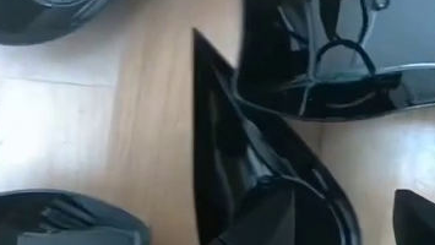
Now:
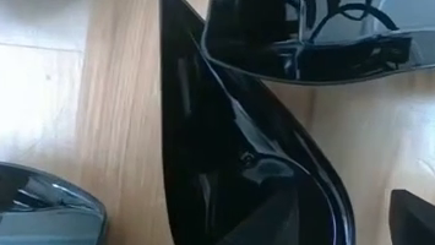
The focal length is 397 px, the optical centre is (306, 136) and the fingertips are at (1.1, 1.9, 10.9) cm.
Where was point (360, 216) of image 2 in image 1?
[365, 229]
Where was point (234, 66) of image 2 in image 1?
[258, 105]
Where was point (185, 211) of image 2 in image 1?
[211, 230]
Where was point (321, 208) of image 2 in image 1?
[332, 226]
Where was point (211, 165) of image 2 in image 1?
[236, 189]
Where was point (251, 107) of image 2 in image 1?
[272, 141]
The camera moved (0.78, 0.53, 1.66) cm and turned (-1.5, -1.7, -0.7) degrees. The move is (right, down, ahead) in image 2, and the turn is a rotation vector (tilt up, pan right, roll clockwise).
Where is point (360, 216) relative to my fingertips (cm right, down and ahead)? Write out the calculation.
Match in image 1: (365, 229)
Lens distortion: small
With the camera's turn undone = (365, 229) rotated by (1.5, 1.7, 0.7) degrees = (376, 219)
Parallax in x = 376 − 360 = 16 px
Pixels from centre = 376 − 306 = 70 px
Depth = (focal length × move right − pixels from centre × move ahead) ÷ parallax = (397 × 0.78 − 70 × 1.66) ÷ 16 = (309.66 − 116.2) ÷ 16 = 193.46 ÷ 16 = 12.1 cm
Right of the camera = (x − centre x) × depth ÷ focal length = (360 − 306) × 12.1 ÷ 397 = 1.6 cm
Down from the camera = (y − centre y) × depth ÷ focal length = (216 − 136) × 12.1 ÷ 397 = 2.4 cm
Offset = (right, down, depth) − fingertips = (1.6, 2.4, 12.1) − (1.1, 1.9, 10.9) = (0.5, 0.5, 1.2) cm
Between the fingers? maybe
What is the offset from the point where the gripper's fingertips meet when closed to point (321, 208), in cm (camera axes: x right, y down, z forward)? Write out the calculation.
Match in image 1: (332, 226)
Lens distortion: small
With the camera's turn undone = (332, 226) rotated by (1.5, 1.7, 0.7) degrees = (343, 216)
Parallax in x = 343 − 321 = 22 px
Pixels from centre = 343 − 306 = 37 px
Depth = (focal length × move right − pixels from centre × move ahead) ÷ parallax = (397 × 0.78 − 37 × 1.66) ÷ 22 = (309.66 − 61.42) ÷ 22 = 248.24 ÷ 22 = 11.3 cm
Right of the camera = (x − centre x) × depth ÷ focal length = (321 − 306) × 11.3 ÷ 397 = 0.4 cm
Down from the camera = (y − centre y) × depth ÷ focal length = (208 − 136) × 11.3 ÷ 397 = 2.0 cm
Offset = (right, down, depth) − fingertips = (0.4, 2.0, 11.3) − (1.1, 1.9, 10.9) = (-0.7, 0.1, 0.4) cm
Between the fingers? yes
